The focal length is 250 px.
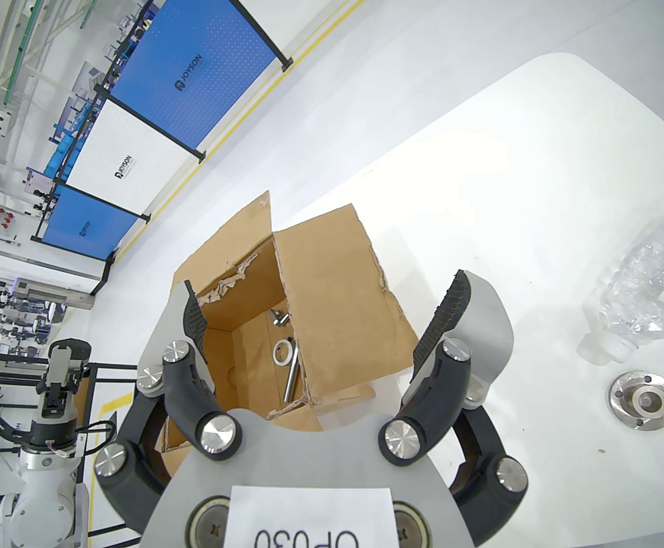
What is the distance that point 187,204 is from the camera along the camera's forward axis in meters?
2.742

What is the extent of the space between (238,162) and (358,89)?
1.250 m

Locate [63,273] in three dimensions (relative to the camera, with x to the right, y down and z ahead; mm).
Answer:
(-3539, 108, 3345)

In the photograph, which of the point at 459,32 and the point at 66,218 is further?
the point at 66,218

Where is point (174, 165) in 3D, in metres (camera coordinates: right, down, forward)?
(-1.729, -1.206, 2.984)

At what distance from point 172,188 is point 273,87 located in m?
1.805

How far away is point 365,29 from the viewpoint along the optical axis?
1.799 meters

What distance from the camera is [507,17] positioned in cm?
109.4

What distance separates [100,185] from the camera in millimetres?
2950

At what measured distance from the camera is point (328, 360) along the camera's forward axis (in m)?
0.258

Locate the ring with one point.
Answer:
[283, 353]

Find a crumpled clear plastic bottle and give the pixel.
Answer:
(627, 305)

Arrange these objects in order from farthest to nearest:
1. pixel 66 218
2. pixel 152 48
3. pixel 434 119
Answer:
pixel 66 218 → pixel 152 48 → pixel 434 119

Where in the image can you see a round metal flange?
(641, 400)

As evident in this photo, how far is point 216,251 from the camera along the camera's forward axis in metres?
0.459

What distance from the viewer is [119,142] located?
8.580 feet

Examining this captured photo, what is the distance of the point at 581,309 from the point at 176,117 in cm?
331.8

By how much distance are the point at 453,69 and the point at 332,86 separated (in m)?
0.901

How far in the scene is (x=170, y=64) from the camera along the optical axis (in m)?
2.156

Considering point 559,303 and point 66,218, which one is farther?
point 66,218
